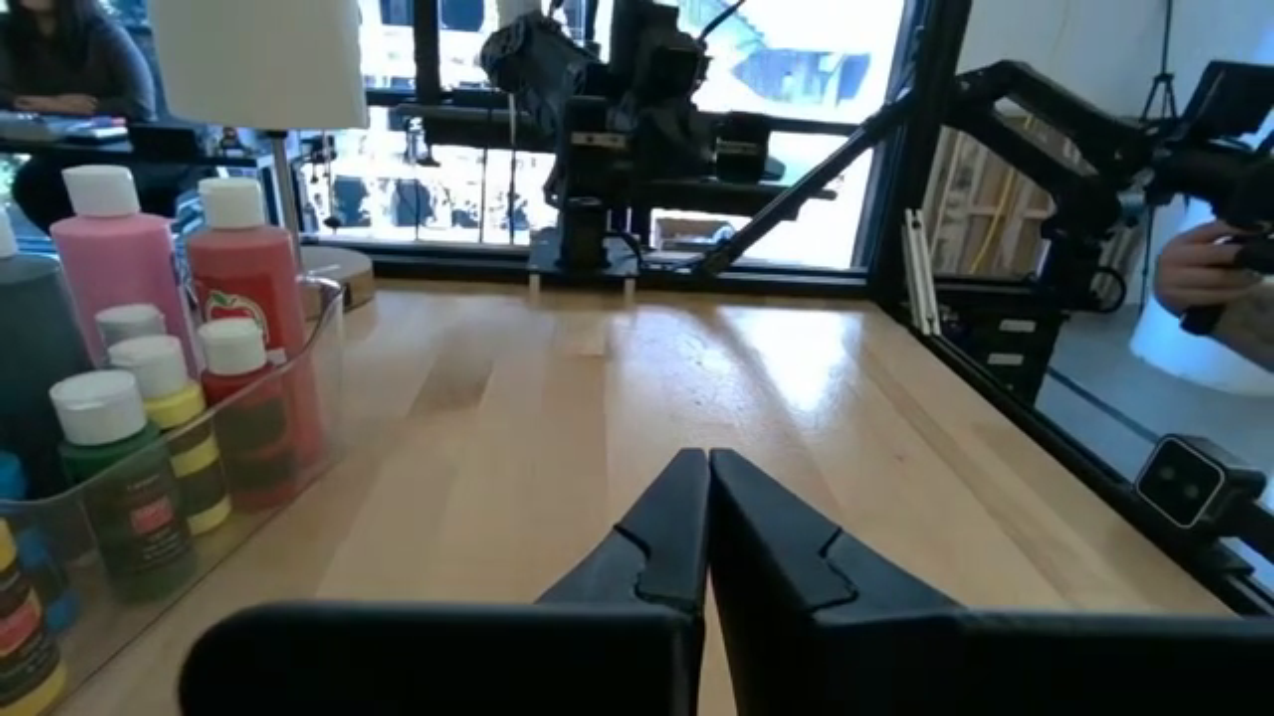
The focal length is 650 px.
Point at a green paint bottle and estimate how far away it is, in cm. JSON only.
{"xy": [116, 464], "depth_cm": 24.9}
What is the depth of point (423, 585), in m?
0.310
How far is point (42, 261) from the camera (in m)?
0.274
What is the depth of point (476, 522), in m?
0.356
